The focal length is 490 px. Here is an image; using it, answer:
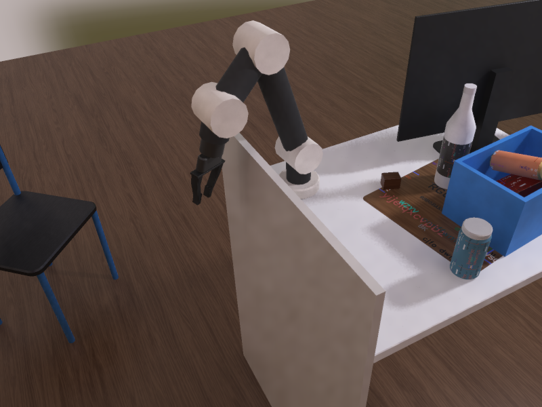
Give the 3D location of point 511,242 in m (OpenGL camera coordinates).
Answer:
(0.569, -0.092, -1.156)

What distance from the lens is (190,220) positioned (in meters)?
2.737

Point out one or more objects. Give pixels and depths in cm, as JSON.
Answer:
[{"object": "monitor", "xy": [478, 58], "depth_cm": 132.4}, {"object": "jar", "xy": [471, 248], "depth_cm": 106.7}, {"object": "bottle", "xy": [456, 137], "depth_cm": 129.4}, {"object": "block", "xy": [390, 180], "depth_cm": 138.6}]

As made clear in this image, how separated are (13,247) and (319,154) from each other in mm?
1340

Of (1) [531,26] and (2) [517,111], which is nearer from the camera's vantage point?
(1) [531,26]

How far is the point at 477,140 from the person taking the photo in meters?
1.476

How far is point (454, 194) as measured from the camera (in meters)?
1.252

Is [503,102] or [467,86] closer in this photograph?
[467,86]

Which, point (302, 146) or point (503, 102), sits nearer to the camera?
point (302, 146)

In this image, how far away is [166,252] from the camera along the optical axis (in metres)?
2.543

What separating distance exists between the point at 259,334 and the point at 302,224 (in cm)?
78.0

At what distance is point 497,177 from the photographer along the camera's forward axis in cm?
135.9

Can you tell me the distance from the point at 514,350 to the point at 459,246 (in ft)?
3.991

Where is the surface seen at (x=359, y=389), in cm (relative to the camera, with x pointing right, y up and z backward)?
(18.7, -39.3, -103.1)

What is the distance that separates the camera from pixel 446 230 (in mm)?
1264

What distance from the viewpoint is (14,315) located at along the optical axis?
7.385ft

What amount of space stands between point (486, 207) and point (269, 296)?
0.631m

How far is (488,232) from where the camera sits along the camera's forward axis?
104.9cm
